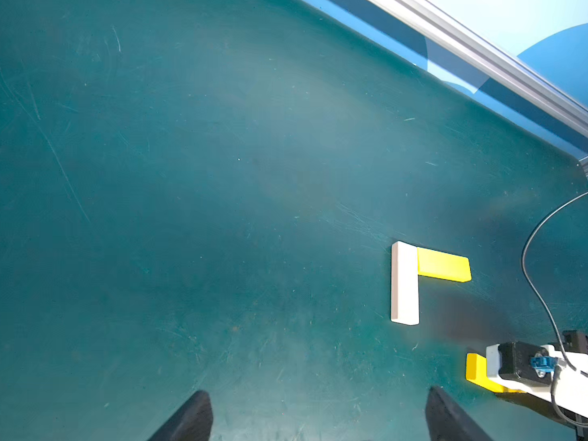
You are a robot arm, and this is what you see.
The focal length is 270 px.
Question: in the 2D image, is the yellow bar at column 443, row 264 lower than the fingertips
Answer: Nope.

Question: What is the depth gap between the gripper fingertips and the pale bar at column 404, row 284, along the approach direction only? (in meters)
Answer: 0.174 m.

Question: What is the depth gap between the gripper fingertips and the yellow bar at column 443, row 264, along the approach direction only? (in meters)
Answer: 0.213 m.

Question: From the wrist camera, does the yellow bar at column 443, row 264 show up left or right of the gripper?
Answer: Right.

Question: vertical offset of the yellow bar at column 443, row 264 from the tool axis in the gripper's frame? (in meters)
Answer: 0.098 m down.

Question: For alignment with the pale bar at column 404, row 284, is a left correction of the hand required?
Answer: Nope.

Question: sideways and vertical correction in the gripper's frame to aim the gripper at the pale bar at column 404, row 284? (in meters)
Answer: 0.092 m right / 0.097 m down.

